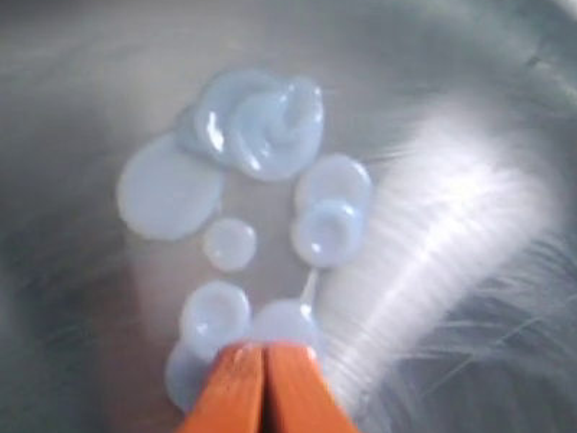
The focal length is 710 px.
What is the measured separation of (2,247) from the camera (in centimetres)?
11.6

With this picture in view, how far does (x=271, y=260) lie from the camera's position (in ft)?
0.430

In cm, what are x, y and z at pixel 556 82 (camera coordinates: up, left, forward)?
(2.6, -5.1, 13.9)

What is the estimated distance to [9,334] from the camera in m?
0.118

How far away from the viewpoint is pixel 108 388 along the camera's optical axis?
0.123 metres

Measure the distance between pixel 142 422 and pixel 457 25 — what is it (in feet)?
0.302

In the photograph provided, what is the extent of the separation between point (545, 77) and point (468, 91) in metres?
0.015

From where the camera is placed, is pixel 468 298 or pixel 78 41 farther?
pixel 468 298

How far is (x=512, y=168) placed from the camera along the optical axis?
144mm

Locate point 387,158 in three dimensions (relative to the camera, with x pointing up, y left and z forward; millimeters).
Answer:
(11, -19, 137)

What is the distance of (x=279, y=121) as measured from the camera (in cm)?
12.9

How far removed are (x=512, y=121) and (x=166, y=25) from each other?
69 millimetres

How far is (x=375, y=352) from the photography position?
0.139 meters

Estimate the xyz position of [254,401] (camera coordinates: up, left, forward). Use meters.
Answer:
(-0.025, 0.005, 0.095)

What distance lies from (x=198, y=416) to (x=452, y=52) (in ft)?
0.273

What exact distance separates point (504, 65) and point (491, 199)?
0.026 metres

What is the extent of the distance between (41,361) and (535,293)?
9.7 centimetres

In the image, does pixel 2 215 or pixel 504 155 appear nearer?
pixel 2 215

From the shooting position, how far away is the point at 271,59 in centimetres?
12.7

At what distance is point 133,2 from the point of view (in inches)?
4.64

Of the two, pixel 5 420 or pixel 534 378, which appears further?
pixel 534 378
